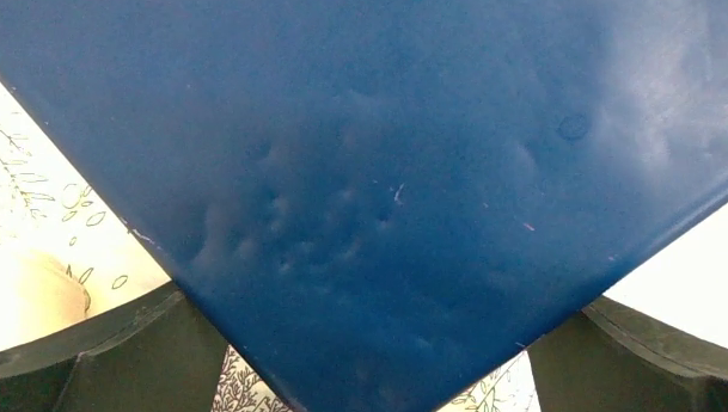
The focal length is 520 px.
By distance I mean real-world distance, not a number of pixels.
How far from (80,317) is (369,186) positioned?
0.11 metres

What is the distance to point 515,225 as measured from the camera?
0.09m

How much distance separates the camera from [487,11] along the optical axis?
0.292 feet

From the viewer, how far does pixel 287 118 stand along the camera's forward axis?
0.317 feet

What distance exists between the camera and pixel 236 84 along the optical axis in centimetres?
9.7

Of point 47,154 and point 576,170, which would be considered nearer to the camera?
point 576,170

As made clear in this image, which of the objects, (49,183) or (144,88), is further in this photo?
(49,183)

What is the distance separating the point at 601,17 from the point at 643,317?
56mm

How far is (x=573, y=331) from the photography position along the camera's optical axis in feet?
0.34

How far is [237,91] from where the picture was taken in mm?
97

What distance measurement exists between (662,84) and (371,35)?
0.170ft

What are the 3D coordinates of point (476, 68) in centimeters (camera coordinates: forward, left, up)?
(9.1, -2.0, 2.5)

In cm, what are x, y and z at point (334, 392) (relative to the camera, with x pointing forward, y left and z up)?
(10.3, 0.6, -3.7)

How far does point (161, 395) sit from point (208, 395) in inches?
1.11

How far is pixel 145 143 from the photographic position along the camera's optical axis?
0.10 metres

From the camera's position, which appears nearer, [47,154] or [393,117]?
[393,117]

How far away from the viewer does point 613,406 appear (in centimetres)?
8.6

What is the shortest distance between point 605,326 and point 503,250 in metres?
0.02

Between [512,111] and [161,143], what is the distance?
0.218 ft

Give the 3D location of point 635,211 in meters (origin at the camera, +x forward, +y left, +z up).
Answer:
(0.090, -0.049, -0.001)

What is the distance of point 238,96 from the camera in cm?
9.7
